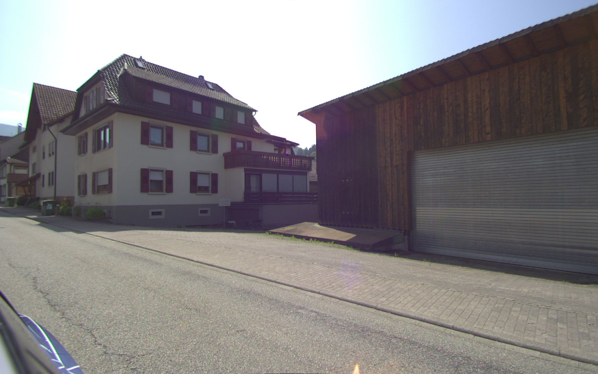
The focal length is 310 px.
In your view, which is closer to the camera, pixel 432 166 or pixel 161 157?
pixel 432 166

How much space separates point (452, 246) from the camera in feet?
40.4

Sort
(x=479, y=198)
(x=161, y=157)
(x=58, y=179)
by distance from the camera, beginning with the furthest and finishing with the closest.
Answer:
1. (x=58, y=179)
2. (x=161, y=157)
3. (x=479, y=198)

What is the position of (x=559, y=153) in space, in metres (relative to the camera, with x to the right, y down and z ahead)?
(8.34, -0.99, 9.76)

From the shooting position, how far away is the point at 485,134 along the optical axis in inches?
438

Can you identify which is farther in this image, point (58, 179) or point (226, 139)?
point (58, 179)

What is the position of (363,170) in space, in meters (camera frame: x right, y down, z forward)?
(3.46, -0.72, 15.43)

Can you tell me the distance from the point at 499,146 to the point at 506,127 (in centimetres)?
74

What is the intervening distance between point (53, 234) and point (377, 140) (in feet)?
47.0

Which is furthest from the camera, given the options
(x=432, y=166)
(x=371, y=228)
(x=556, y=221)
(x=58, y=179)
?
(x=58, y=179)

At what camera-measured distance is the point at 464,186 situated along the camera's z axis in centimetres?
1197

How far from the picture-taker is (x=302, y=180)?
2702 cm

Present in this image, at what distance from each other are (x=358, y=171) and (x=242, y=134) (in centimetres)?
1322

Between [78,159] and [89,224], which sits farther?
[78,159]

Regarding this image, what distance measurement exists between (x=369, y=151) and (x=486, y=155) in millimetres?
5104

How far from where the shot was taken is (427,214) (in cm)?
1312

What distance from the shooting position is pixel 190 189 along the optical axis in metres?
22.4

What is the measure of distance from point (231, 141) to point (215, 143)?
1.63m

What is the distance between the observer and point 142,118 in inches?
790

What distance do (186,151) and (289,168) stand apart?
8236 mm

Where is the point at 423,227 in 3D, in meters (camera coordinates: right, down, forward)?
(5.52, 1.72, 13.24)

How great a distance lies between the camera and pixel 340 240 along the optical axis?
1349 centimetres

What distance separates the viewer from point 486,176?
37.4 ft
